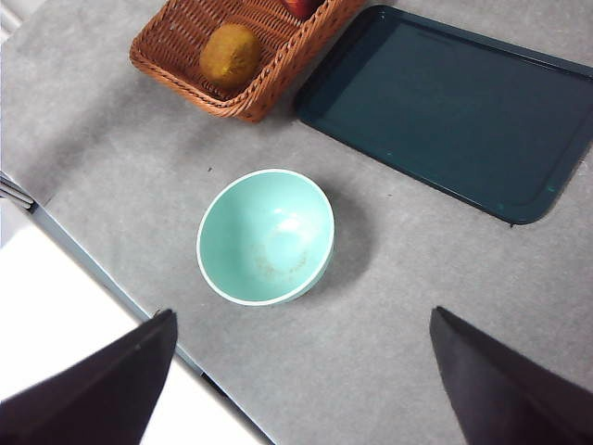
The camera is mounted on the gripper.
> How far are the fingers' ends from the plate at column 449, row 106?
Approx. 33.9 cm.
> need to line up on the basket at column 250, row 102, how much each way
Left by 5.1 cm and up by 3.3 cm.
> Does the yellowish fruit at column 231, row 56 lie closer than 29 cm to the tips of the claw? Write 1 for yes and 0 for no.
0
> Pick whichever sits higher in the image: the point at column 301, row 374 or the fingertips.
The fingertips.
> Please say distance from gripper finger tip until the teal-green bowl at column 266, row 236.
Approx. 27.8 cm.
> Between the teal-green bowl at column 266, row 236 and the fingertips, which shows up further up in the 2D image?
The teal-green bowl at column 266, row 236.
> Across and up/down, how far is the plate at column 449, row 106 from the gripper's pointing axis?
Right by 13.9 cm and up by 3.0 cm.
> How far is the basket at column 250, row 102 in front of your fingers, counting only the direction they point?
Approx. 31.0 cm.
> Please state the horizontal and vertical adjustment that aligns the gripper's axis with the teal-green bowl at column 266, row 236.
Left by 3.6 cm and down by 8.6 cm.
